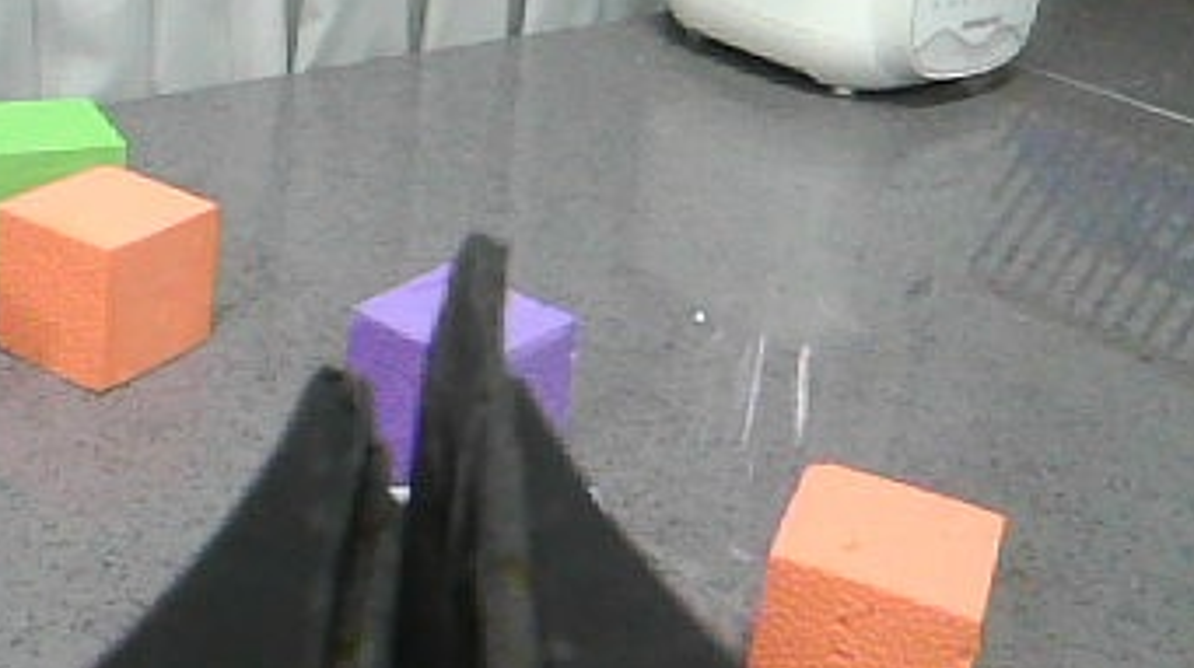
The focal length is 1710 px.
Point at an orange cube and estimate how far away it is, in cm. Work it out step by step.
Position in the image: (877, 578)
Edges: (764, 600), (978, 653)
Size in pixels = sqrt((978 - 764)^2 + (653 - 600)^2) = 220 px
Actual size ≈ 5.8 cm
Depth = focal length * actual size / size in pixels = 1710 * 5.8 / 220 = 45.1 cm
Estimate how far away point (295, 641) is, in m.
0.082
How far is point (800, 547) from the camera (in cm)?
49.0
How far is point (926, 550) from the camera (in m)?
0.496
